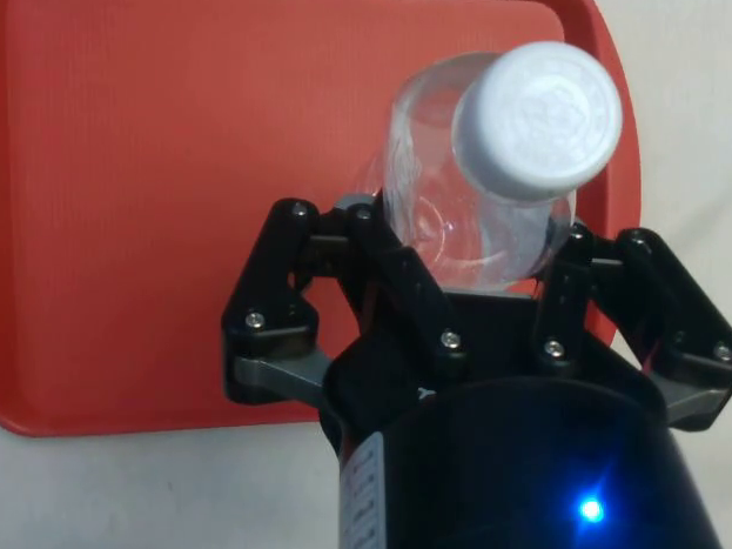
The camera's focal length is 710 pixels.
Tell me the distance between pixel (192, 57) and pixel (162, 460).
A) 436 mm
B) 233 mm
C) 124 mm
B) 233 mm

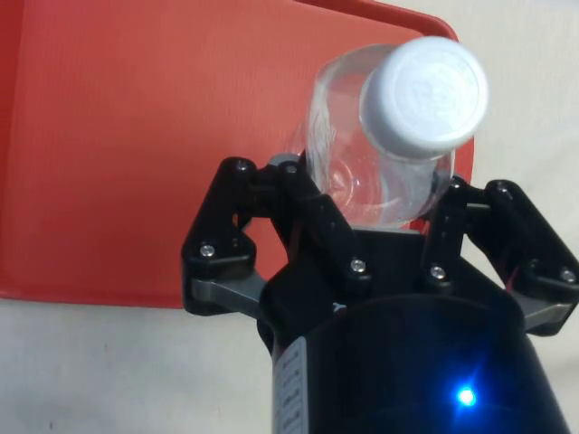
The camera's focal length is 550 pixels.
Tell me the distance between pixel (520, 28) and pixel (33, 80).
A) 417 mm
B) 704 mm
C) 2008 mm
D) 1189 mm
A) 417 mm

